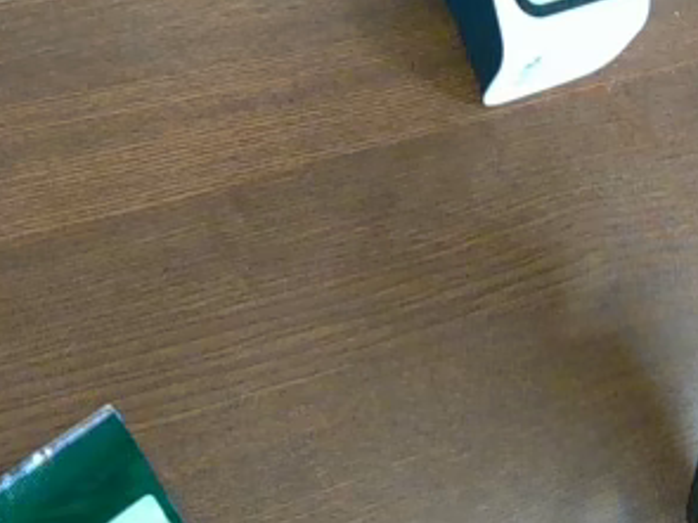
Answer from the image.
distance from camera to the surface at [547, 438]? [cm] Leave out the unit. 41
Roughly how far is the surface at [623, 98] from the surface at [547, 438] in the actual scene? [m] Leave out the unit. 0.20
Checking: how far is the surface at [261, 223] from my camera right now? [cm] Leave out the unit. 39
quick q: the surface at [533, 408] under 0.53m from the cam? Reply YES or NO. YES
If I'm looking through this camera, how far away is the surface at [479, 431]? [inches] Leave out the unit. 16
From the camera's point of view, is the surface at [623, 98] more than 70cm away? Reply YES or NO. NO
